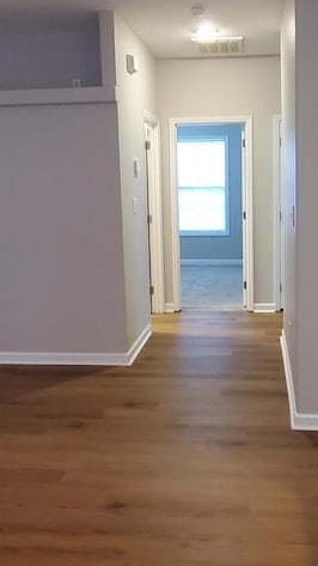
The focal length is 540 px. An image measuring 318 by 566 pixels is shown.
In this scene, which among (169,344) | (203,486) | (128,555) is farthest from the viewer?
(169,344)

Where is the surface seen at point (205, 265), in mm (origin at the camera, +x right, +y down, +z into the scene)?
(749, -317, 8554)

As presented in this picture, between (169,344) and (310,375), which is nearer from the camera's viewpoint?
(310,375)

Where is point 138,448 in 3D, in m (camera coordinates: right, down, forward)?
(-0.10, 0.85, 2.95)

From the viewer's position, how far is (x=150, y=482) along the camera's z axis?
8.58 feet

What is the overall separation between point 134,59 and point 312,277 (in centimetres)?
249

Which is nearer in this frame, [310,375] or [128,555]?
[128,555]

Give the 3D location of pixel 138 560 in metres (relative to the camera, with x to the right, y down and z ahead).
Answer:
(-0.07, 1.01, 2.10)

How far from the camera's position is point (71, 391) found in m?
3.78

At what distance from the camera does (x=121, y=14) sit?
383cm

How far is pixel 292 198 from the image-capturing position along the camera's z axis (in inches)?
123

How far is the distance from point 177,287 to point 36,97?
2561mm

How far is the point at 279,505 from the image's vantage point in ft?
7.81

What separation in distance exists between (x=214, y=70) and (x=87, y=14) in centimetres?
164

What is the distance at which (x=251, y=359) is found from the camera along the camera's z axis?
4189 millimetres

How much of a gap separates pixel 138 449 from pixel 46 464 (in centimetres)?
47

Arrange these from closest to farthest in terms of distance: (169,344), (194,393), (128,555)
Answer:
(128,555)
(194,393)
(169,344)

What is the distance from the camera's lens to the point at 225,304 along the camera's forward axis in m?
5.97

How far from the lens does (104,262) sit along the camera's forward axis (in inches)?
161

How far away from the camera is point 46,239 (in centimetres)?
416

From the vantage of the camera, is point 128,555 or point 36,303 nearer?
point 128,555

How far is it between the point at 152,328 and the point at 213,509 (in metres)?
2.85

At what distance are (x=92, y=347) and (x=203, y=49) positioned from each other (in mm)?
2807
